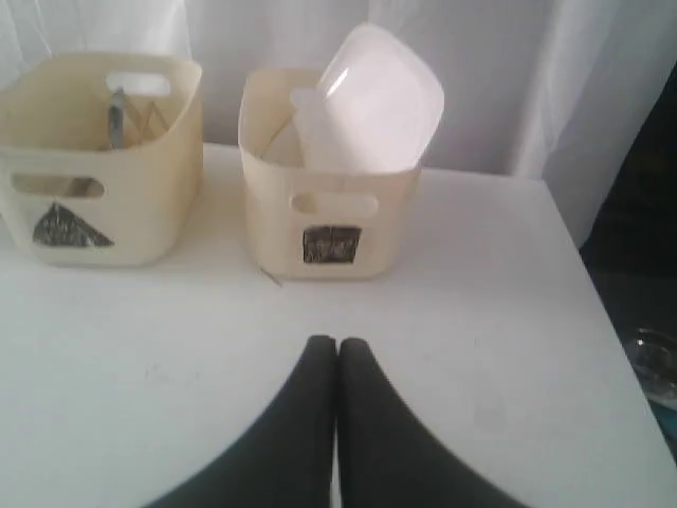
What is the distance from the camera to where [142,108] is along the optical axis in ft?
2.183

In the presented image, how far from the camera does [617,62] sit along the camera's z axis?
2.156 feet

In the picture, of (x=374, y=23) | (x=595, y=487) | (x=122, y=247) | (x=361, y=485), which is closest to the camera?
(x=361, y=485)

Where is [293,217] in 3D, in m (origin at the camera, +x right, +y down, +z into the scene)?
(-0.041, -0.012, 0.496)

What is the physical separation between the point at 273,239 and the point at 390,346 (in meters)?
0.158

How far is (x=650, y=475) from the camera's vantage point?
15.72 inches

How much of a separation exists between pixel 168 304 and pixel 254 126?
0.219 meters

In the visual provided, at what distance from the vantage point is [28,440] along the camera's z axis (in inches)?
15.63

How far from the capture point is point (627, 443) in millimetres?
421

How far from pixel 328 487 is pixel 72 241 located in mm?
509

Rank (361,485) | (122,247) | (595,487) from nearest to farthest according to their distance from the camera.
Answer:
(361,485) → (595,487) → (122,247)

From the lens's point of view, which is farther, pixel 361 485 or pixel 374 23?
pixel 374 23

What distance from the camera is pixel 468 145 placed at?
0.807m

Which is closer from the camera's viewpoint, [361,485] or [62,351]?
[361,485]

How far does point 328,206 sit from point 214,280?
154 mm

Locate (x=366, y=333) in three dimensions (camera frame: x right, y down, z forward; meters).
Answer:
(0.028, 0.100, 0.499)

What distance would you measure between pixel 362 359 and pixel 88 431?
0.384m

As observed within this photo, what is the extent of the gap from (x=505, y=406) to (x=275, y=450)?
16.30 inches

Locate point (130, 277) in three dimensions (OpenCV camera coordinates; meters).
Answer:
(-0.215, 0.050, 0.546)

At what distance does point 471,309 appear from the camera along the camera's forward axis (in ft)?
1.743

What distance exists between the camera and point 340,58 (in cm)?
63.1

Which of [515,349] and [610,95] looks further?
[610,95]

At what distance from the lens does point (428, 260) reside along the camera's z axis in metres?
0.591
